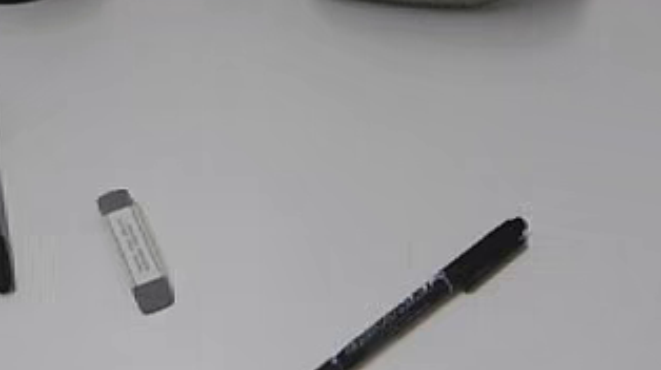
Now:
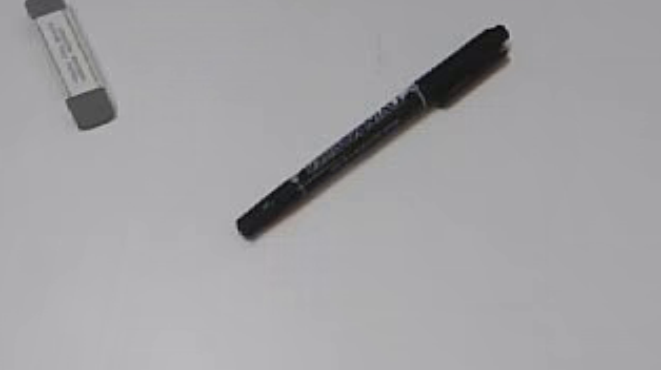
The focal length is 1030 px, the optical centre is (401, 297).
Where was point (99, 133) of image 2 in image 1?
[160, 317]
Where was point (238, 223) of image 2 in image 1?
out of view
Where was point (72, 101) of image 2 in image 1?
[137, 290]
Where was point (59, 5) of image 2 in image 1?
[128, 202]
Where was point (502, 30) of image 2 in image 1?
[520, 221]
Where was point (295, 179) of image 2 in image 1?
[335, 360]
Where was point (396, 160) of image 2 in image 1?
[425, 341]
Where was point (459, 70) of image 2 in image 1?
[482, 257]
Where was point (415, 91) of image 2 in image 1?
[442, 278]
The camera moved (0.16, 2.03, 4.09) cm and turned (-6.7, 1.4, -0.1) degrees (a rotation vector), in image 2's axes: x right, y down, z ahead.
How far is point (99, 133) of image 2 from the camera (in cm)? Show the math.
In image 1: (160, 317)
Lens distortion: small
Without the rotation = (160, 317) rotated by (6.7, -1.4, 0.1) degrees = (132, 196)
Parallax in y = 196 - 133 = 63 px
Pixels from centre = 196 - 297 = -101 px
Depth = (focal length × move down - pixels from centre × move ahead) / parallax = (1030 × 2.03 - (-101) × 4.09) / 63 = (2090.9 - (-413.09)) / 63 = 2503.99 / 63 = 39.7 cm
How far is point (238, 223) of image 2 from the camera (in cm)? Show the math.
In image 1: out of view, so can't triangulate
Estimated depth ≈ 37.5 cm
